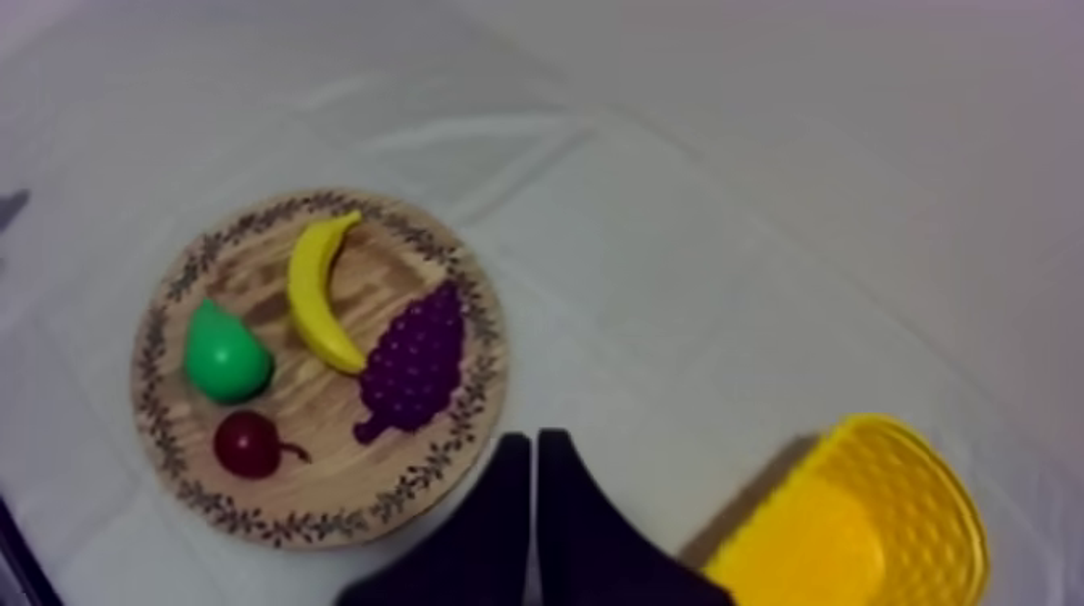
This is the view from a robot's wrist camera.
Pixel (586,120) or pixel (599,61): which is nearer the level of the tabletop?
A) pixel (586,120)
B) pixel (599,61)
A
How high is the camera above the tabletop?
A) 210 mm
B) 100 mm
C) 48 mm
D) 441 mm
D
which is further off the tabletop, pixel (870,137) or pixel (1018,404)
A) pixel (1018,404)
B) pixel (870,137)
B
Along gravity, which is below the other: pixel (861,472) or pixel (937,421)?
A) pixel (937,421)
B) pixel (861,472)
A
